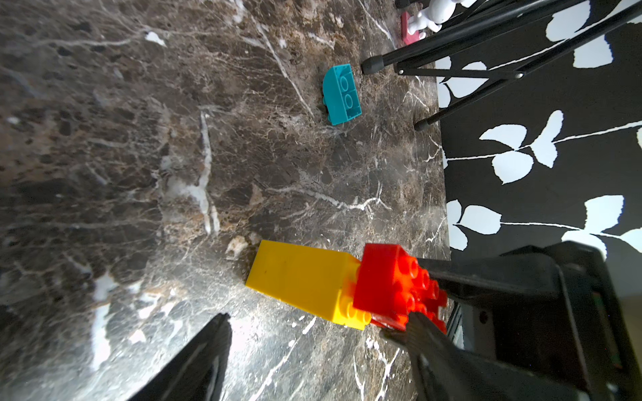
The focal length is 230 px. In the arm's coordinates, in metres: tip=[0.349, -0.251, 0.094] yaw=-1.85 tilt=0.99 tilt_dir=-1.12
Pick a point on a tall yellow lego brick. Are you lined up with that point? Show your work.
Tall yellow lego brick: pixel (306, 276)
Spot straight below the gripper: (226, 288)
Gap right in the image ≈ 0.018 m
Gap up in the image ≈ 0.011 m
Image right, in the arm's axes = (cos(yaw), sin(yaw)) = (cos(-1.85), sin(-1.85)) = (-0.276, -0.961)
Image up, in the arm's axes = (-sin(yaw), cos(yaw)) = (0.961, -0.276)
Move = gap right × image right + gap up × image up = 0.018 × (-0.276, -0.961) + 0.011 × (0.961, -0.276) = (0.006, -0.020) m
Target = tip + move = (0.349, -0.251) + (0.006, -0.020) = (0.355, -0.271) m
Distance to move = √(0.006² + (-0.020)²) = 0.021 m
Lined up (within 0.02 m)? 0.021 ≥ 0.02, so no
